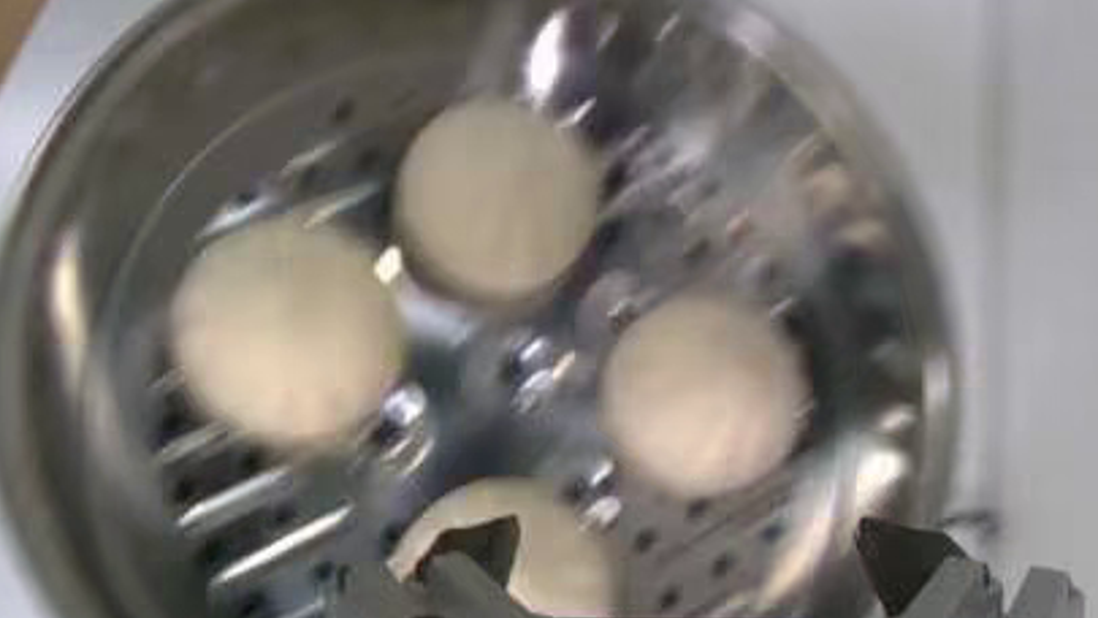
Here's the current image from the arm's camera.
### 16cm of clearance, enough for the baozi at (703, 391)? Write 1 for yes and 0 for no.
1

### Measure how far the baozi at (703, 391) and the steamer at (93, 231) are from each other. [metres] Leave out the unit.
0.205

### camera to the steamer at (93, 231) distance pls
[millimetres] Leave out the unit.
281

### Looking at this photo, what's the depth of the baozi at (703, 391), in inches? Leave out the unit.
12.2

